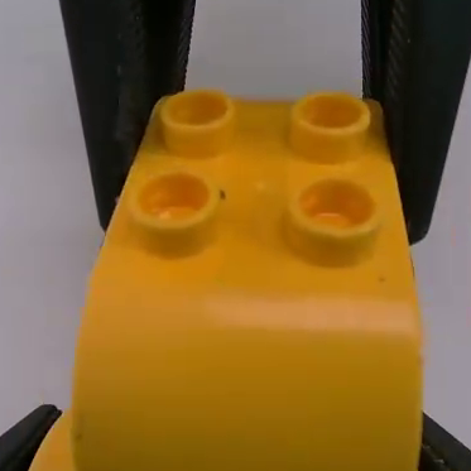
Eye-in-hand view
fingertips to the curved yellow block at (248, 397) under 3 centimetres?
No.
